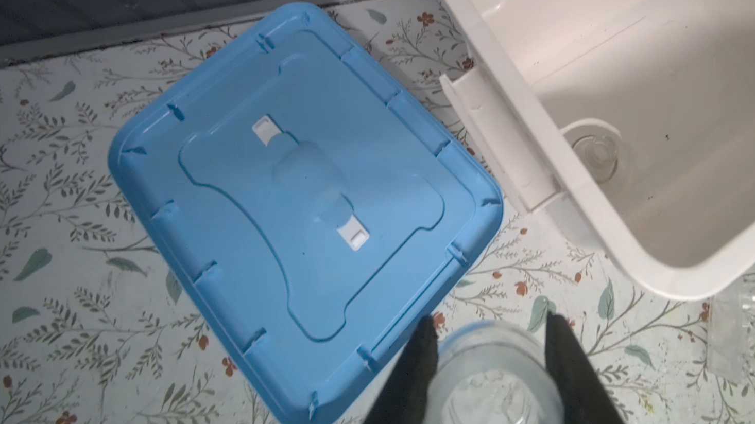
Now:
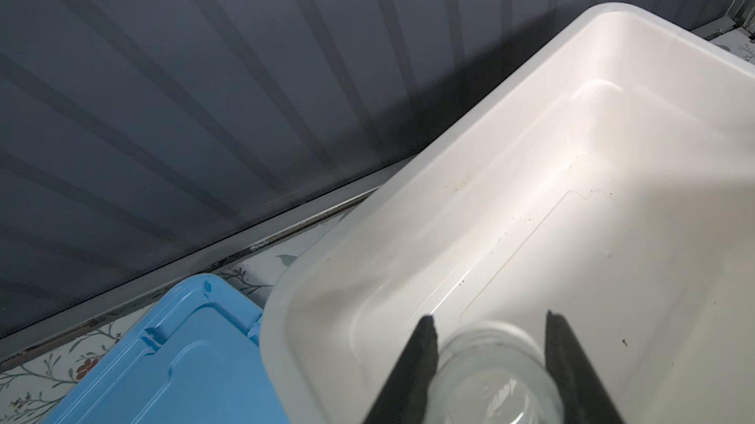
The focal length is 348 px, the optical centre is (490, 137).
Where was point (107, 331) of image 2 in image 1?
[226, 30]
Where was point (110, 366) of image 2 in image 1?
[234, 52]
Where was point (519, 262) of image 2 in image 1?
[584, 61]
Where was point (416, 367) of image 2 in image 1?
on the gripper
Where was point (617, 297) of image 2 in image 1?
[668, 108]
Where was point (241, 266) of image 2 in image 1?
[334, 10]
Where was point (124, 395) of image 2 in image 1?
[244, 77]
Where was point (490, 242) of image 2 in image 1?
[564, 32]
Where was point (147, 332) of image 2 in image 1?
[260, 37]
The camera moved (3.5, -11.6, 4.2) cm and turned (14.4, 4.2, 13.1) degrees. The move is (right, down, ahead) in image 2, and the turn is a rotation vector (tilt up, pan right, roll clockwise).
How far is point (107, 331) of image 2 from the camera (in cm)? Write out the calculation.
Match in image 1: (226, 30)
Lens distortion: small, but non-square pixels can throw off triangulation
Depth ≈ 33.4 cm
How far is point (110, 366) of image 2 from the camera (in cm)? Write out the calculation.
Match in image 1: (234, 52)
Lens distortion: small, but non-square pixels can throw off triangulation
Depth ≈ 30.7 cm
